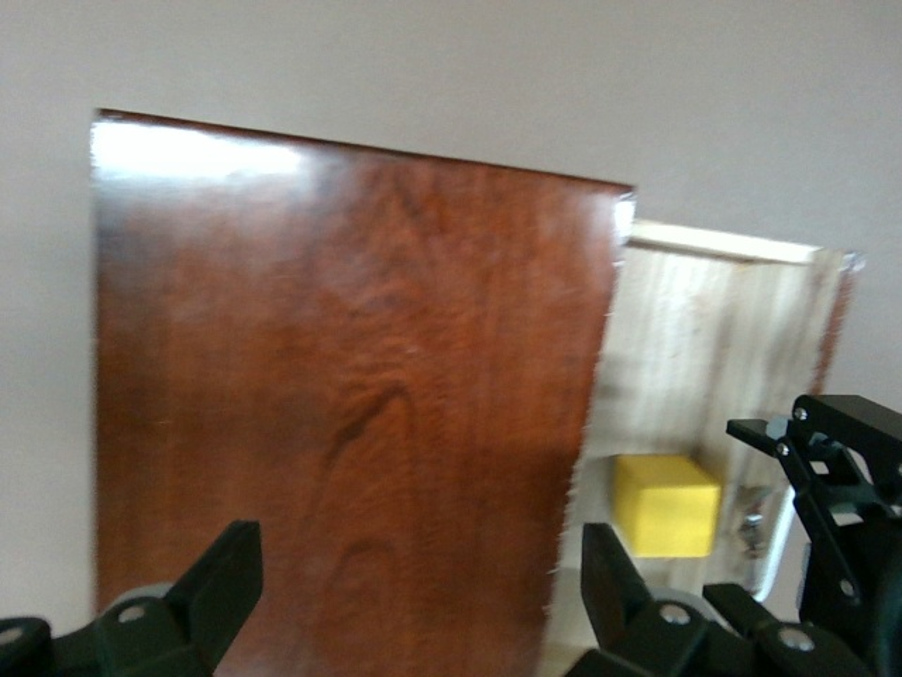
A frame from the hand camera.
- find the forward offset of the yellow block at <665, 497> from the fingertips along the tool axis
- 16.6 cm
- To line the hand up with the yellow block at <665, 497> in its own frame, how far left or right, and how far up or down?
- right by 13.9 cm / down by 4.6 cm
